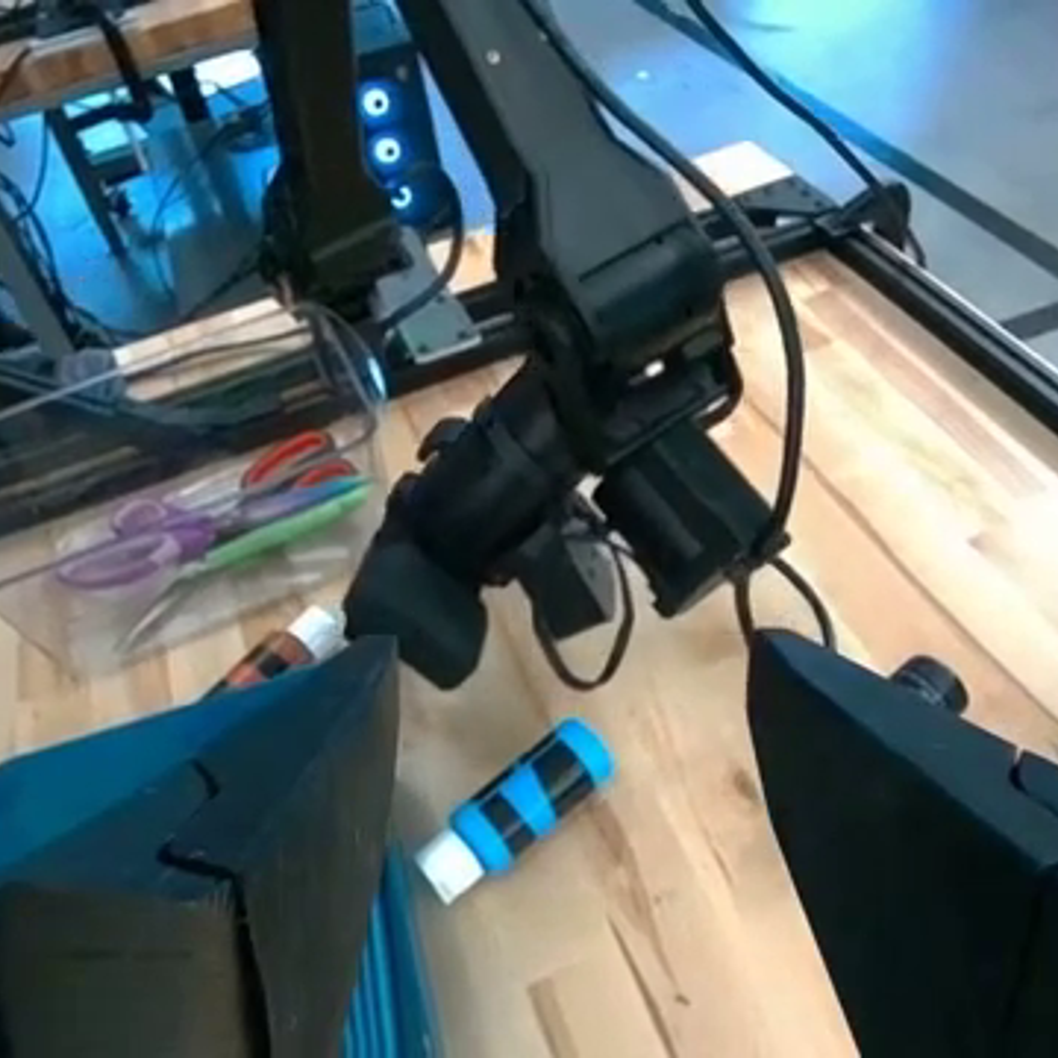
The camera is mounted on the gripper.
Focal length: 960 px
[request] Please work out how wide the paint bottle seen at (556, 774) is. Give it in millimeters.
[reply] About 33 millimeters.
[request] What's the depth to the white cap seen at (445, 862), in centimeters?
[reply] I'd estimate 41.9 centimeters.
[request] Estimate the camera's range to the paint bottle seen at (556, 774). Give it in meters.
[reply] It's 0.436 meters away.
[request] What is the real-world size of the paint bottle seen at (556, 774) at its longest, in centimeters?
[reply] Estimated 9.9 centimeters.
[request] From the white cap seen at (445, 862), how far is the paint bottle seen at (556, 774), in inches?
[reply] Roughly 2.5 inches in a straight line.
